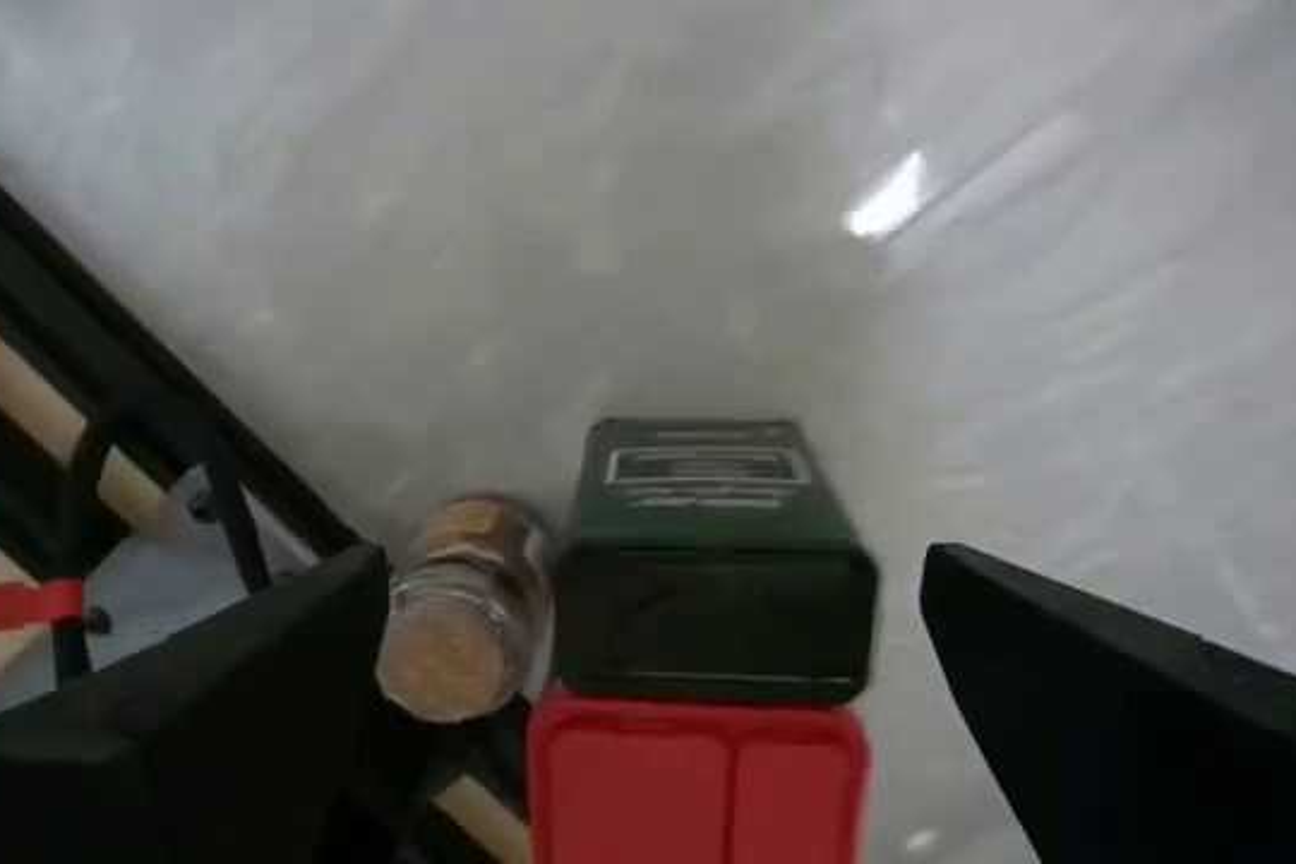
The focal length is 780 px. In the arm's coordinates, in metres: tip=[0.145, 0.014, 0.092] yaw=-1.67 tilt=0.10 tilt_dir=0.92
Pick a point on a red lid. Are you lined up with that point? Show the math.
Red lid: at (685, 783)
Going straight down, the gripper lands at: (659, 390)
Offset right in the image ≈ 0.006 m
Offset up in the image ≈ -0.065 m
Image right, in the arm's axes = (cos(yaw), sin(yaw)) = (cos(-1.67), sin(-1.67)) = (-0.099, -0.995)
Image up, in the arm's axes = (-sin(yaw), cos(yaw)) = (0.995, -0.099)
Move = offset right * image right + offset up * image up = 0.006 * (-0.099, -0.995) + (-0.065) * (0.995, -0.099) = (-0.065, 0.000) m
Target = tip + move = (0.145, 0.014) + (-0.065, 0.000) = (0.080, 0.014) m
Distance to move = sqrt((-0.065)^2 + 0.000^2) = 0.065 m
Lined up (within 0.02 m)? 0.065 >= 0.02, so no
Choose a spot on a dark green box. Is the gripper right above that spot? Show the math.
Dark green box: at (716, 584)
Going straight down, the gripper lands at: (659, 390)
Offset right in the image ≈ 0.011 m
Offset up in the image ≈ -0.018 m
Image right, in the arm's axes = (cos(yaw), sin(yaw)) = (cos(-1.67), sin(-1.67)) = (-0.099, -0.995)
Image up, in the arm's axes = (-sin(yaw), cos(yaw)) = (0.995, -0.099)
Move = offset right * image right + offset up * image up = 0.011 * (-0.099, -0.995) + (-0.018) * (0.995, -0.099) = (-0.019, -0.009) m
Target = tip + move = (0.145, 0.014) + (-0.019, -0.009) = (0.126, 0.005) m
Distance to move = sqrt((-0.019)^2 + (-0.009)^2) = 0.021 m
Lined up (within 0.02 m)? 0.021 >= 0.02, so no
